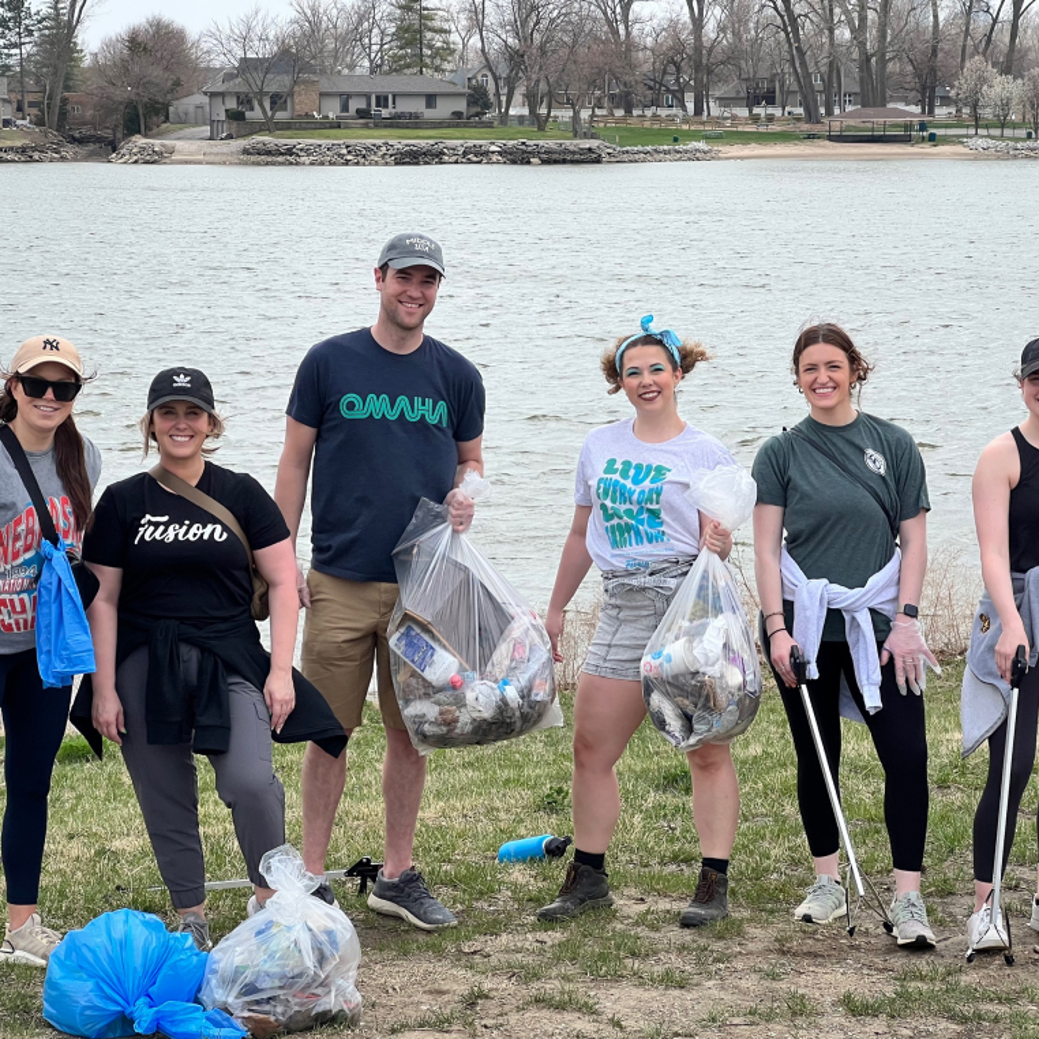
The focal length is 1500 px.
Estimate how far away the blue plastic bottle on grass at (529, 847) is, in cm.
584.4
